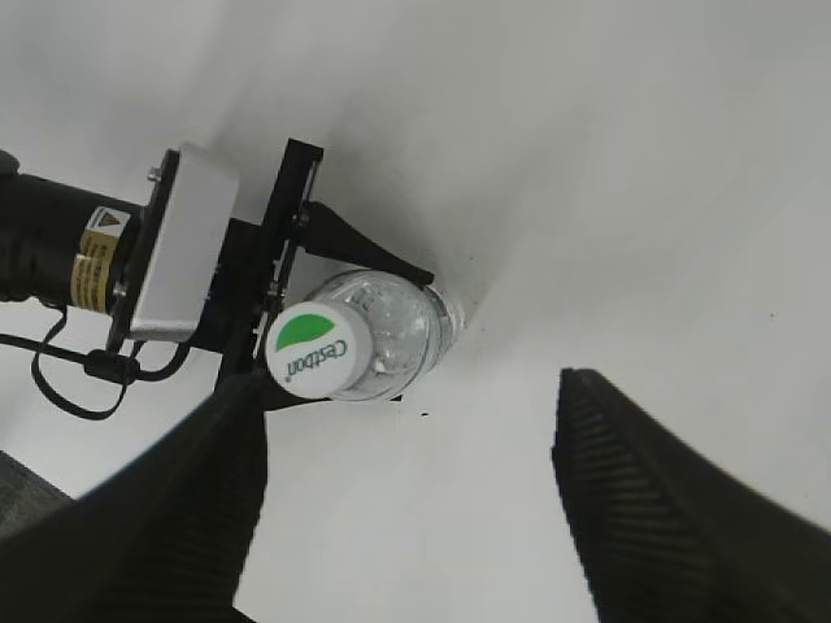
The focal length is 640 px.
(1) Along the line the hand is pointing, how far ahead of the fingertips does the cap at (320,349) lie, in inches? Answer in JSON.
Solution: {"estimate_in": 3.1}
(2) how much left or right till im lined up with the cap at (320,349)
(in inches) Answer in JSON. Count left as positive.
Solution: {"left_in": 1.1}
